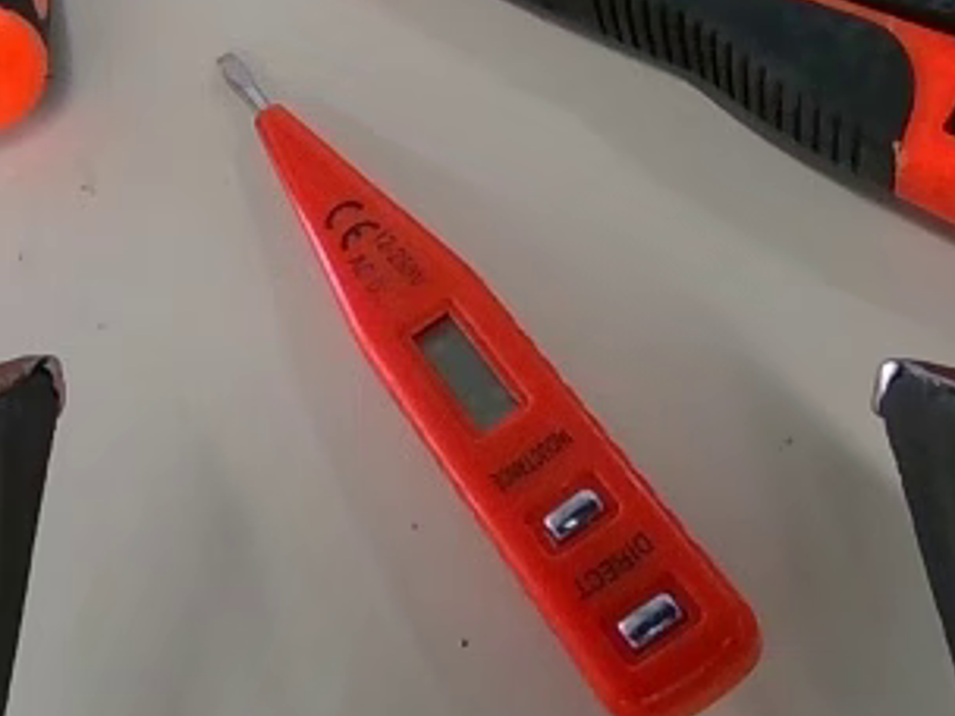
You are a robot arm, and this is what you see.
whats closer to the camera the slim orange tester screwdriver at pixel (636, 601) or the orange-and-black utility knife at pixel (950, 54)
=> slim orange tester screwdriver
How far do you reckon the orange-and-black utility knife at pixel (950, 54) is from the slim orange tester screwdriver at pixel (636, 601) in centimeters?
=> 7.6
